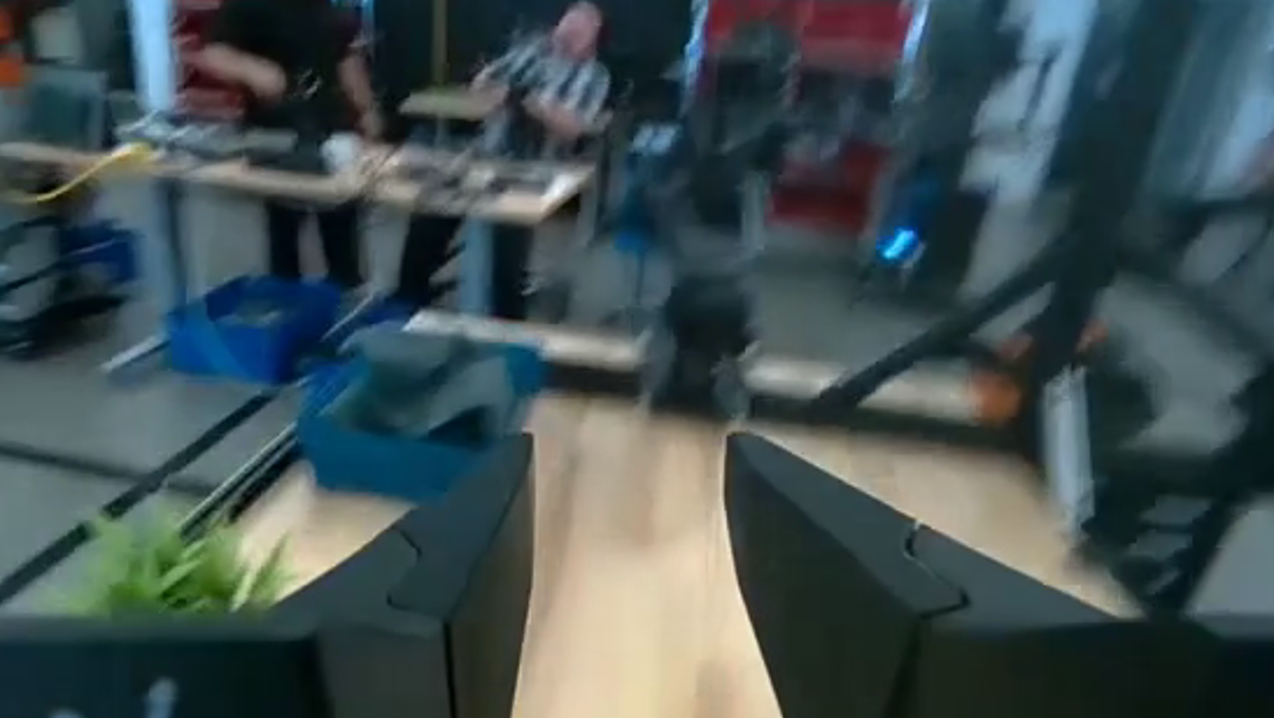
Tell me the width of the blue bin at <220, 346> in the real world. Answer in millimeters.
546 mm
